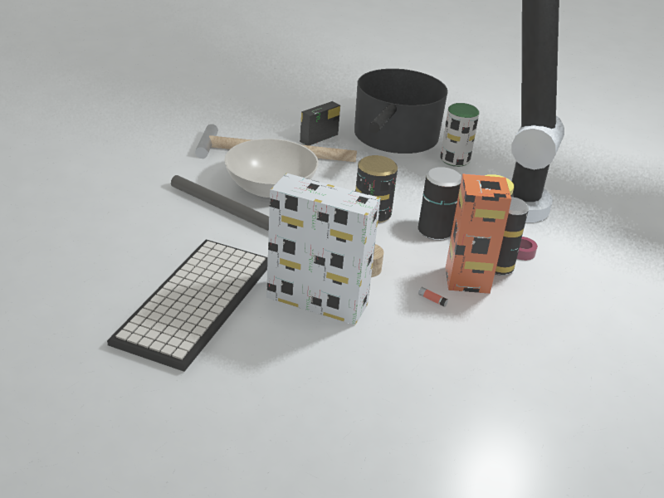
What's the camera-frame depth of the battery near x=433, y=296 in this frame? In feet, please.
approx. 4.5 ft
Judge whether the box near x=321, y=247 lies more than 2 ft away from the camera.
yes
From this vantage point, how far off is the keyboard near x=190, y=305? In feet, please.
approx. 4.3 ft
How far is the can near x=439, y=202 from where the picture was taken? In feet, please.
approx. 4.9 ft
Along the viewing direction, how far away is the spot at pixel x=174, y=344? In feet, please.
approx. 4.0 ft
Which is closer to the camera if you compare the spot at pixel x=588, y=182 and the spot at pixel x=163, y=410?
the spot at pixel x=163, y=410
